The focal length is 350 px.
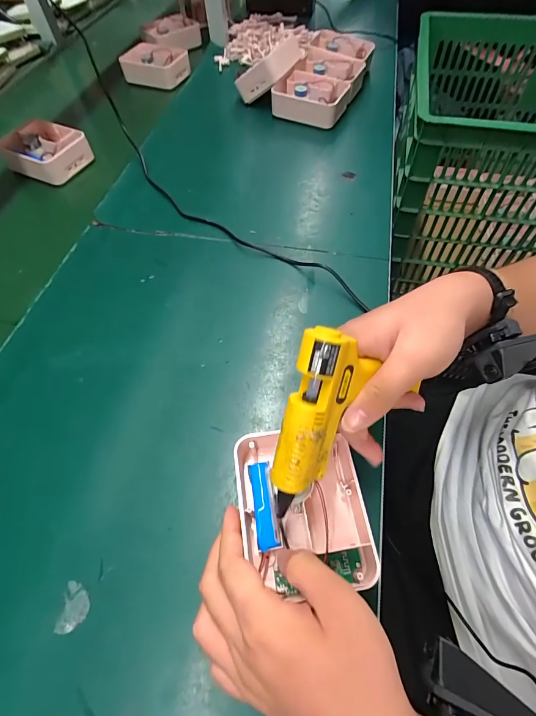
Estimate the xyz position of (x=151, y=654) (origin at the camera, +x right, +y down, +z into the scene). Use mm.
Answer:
(-88, 226, 262)

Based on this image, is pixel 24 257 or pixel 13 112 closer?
pixel 24 257

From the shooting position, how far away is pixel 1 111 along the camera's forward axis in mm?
812

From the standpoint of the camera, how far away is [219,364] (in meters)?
0.39

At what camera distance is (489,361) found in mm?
272

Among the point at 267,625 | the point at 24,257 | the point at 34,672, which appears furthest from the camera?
the point at 24,257

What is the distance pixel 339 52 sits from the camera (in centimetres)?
73.4

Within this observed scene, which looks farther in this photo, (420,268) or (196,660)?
(420,268)

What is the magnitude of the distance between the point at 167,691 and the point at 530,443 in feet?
1.26

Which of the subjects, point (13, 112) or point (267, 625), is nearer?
point (267, 625)

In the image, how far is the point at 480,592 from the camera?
34.6cm

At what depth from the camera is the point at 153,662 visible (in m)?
0.26

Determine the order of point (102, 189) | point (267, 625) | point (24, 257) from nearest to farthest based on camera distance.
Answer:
point (267, 625) < point (24, 257) < point (102, 189)

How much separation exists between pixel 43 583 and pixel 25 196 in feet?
2.08

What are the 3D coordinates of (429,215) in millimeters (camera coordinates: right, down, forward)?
(307, -268, 654)

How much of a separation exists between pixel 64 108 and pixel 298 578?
122.8 centimetres

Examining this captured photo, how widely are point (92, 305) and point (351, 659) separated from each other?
17.47 inches

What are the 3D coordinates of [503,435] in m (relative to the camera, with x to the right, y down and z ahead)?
(0.258, 0.085, 0.370)

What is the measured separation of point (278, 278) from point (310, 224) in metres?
0.12

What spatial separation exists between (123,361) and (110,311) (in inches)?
3.37

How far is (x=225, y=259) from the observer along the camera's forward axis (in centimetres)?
48.2

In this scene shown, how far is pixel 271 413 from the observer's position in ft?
1.18

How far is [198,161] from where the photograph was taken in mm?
677
